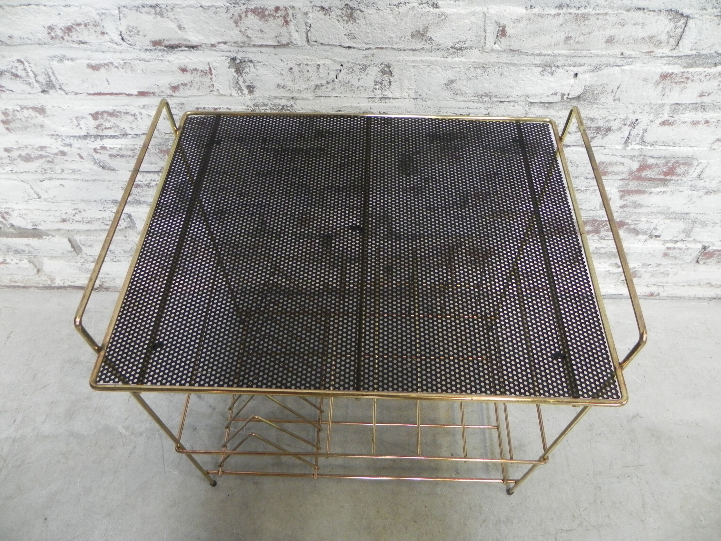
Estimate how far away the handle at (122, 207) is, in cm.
57.6
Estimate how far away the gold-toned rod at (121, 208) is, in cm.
57.6
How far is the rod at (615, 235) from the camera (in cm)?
56.8
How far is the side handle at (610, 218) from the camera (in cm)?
56.8
